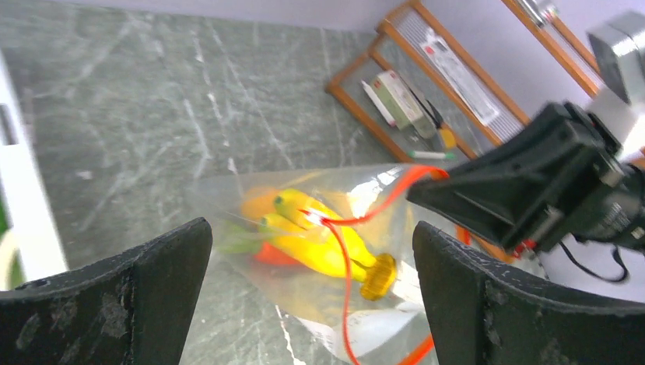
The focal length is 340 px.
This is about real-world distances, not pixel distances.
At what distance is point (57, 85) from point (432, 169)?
18.53 inches

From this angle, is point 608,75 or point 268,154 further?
point 268,154

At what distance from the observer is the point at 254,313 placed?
0.43 m

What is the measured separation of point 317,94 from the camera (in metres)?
0.63

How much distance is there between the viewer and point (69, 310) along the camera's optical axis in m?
0.07

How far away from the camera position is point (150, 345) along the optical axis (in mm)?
97

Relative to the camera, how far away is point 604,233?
223 millimetres

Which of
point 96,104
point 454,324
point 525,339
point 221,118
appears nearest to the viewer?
point 525,339

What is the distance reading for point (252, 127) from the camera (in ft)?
1.76

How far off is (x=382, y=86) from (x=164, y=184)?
1.399ft

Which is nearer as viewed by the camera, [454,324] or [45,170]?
[454,324]

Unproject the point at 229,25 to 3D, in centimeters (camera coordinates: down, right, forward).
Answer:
(-28.1, -16.7, 59.9)

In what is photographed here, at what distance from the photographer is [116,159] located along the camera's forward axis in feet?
1.39

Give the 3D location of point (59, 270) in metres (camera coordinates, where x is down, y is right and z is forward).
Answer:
(0.063, -0.188, 0.238)

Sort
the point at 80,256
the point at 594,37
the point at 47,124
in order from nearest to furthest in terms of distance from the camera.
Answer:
the point at 594,37 → the point at 80,256 → the point at 47,124

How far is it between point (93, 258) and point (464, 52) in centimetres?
66.6

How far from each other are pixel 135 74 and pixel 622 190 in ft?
1.83

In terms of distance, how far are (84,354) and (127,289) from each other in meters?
0.02

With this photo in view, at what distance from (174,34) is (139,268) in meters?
0.55

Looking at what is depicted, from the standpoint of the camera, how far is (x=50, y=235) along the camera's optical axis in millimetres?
244

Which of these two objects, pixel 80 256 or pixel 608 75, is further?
pixel 80 256

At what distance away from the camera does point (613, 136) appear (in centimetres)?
19.8

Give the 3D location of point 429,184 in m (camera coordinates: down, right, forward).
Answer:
(0.001, 0.083, 0.260)
